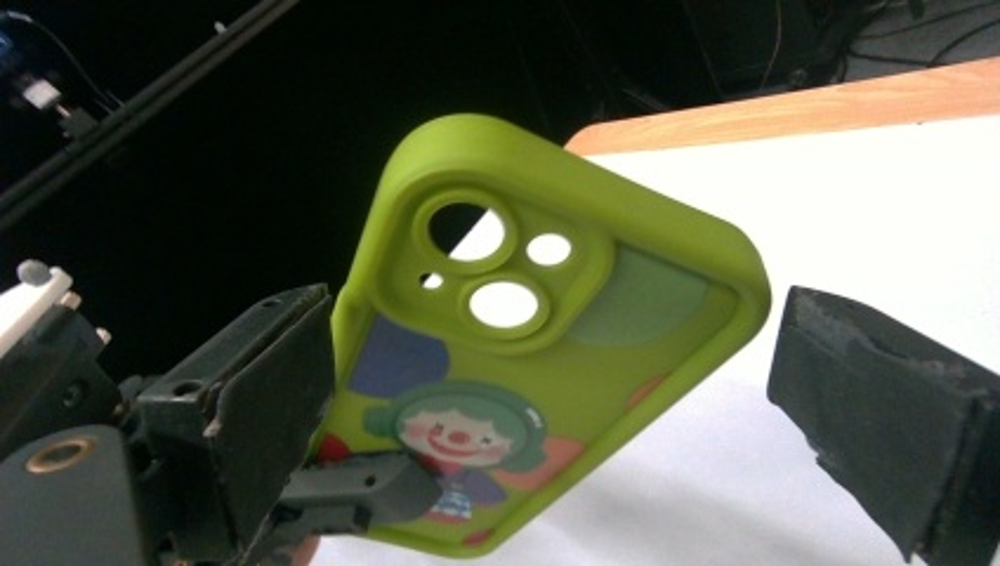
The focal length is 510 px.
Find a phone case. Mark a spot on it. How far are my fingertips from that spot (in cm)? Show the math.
Where the fingertips would meet: at (539, 311), depth ≈ 11.2 cm
Phone case: at (527, 338), depth ≈ 10.5 cm
Ahead = object depth - fingertip depth = 10.5 - 11.2 = -0.7 cm
Right of the fingertips ≈ -0.3 cm
Down from the fingertips ≈ 0.5 cm
Straight-line distance = √(ahead² + right² + down²) = √((-0.7)² + (-0.3)² + 0.5²) = 0.9 cm
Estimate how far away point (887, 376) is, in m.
0.067
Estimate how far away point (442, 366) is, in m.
0.115
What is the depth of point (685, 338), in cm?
10.4
